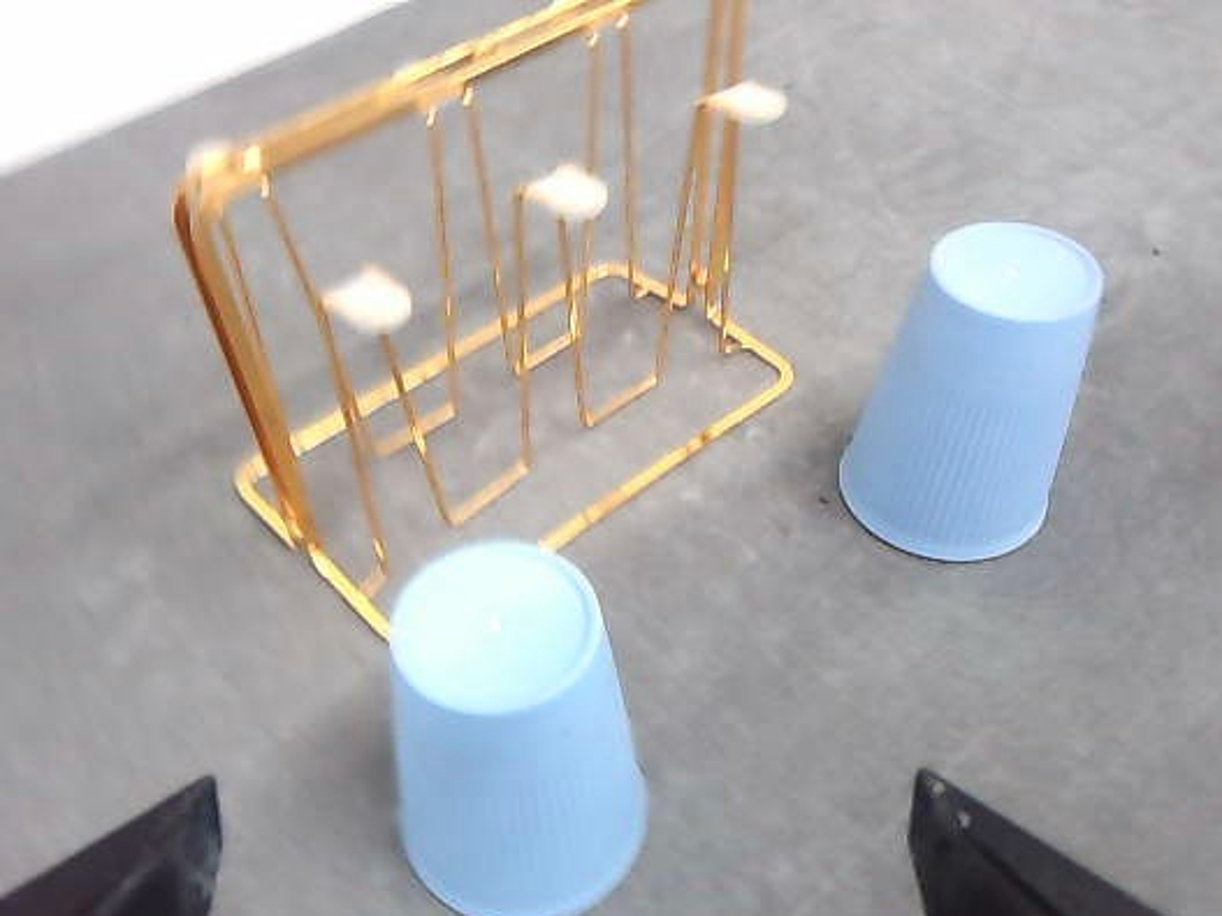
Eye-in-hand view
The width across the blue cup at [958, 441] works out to 6.8cm.
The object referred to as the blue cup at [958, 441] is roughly 12.5cm long.
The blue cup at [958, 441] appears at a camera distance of 38.4cm.
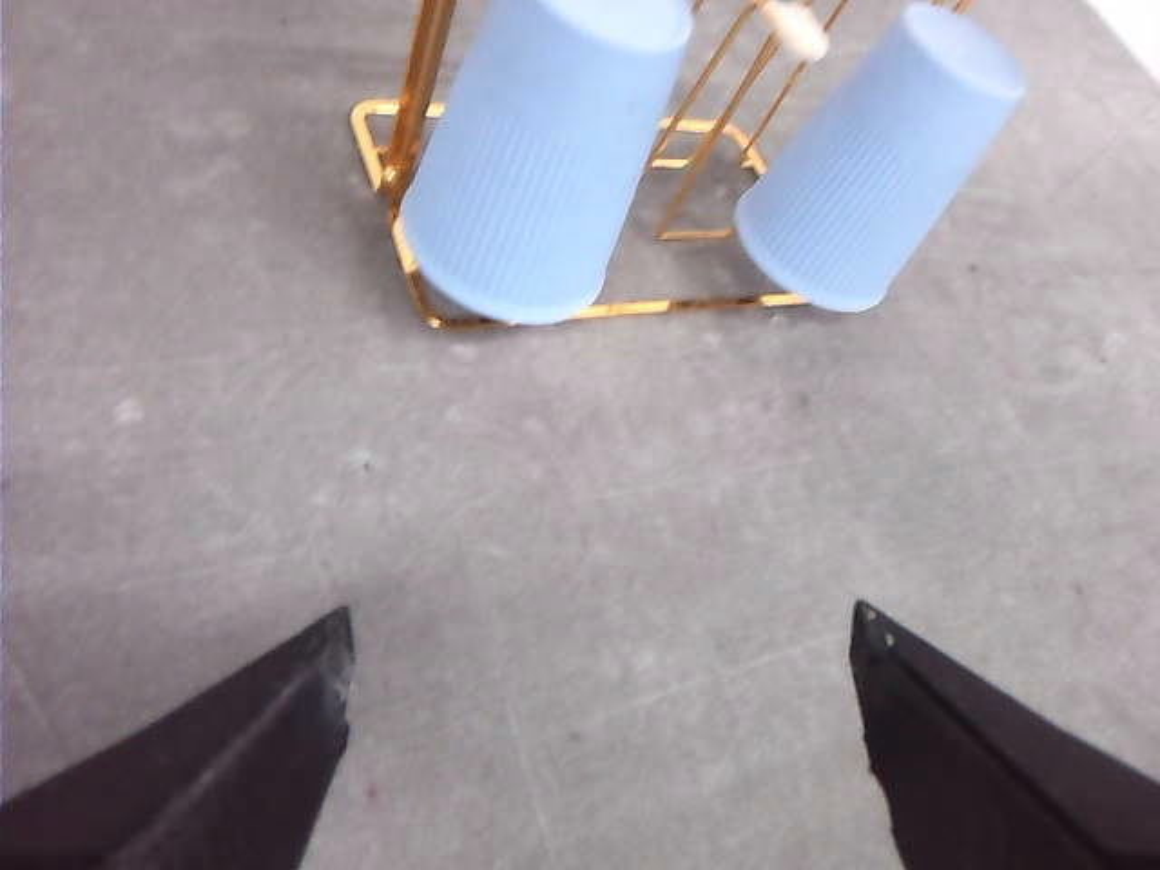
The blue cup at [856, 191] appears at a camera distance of 35.4cm.
